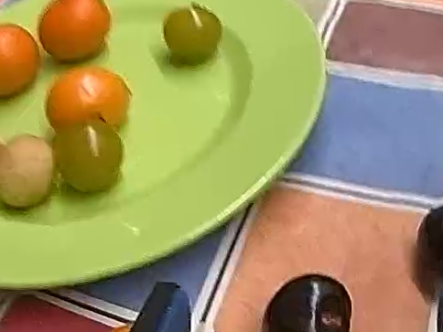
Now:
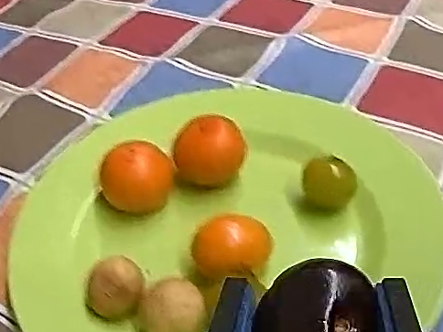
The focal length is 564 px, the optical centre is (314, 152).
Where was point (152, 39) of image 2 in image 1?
out of view
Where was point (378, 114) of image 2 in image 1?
out of view
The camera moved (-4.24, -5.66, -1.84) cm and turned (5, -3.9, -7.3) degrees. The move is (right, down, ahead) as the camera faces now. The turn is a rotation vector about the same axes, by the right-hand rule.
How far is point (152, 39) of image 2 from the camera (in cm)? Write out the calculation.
In image 1: out of view, so can't triangulate
Depth ≈ 44.6 cm
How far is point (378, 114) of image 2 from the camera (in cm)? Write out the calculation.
In image 1: out of view, so can't triangulate
Depth ≈ 37.2 cm
